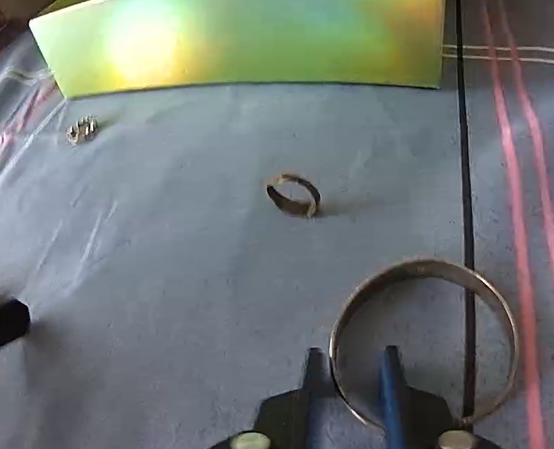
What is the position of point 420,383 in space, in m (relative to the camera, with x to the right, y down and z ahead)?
(0.043, 0.049, 0.119)

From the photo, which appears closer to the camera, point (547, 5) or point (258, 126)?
point (258, 126)

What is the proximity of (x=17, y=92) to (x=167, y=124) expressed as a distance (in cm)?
24.4

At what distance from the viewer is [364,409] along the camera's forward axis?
11.7cm

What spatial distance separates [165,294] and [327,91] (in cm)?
13.8

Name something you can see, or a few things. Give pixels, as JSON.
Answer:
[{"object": "bangle", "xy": [422, 338]}, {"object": "thin cable", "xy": [464, 190]}]

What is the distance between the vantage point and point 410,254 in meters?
0.15

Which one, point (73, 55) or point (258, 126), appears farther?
point (73, 55)

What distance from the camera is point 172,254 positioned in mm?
175

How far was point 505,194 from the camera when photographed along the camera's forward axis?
155 mm

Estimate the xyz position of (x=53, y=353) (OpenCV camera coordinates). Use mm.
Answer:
(-96, 51, 156)

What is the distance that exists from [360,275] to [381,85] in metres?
0.12

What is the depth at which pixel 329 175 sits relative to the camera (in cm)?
18.5

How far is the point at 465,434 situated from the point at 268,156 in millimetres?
155

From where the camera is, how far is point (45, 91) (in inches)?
12.99

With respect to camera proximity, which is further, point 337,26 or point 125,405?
point 337,26

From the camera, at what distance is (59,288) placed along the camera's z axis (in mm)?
178

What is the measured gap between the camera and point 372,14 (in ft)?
0.62
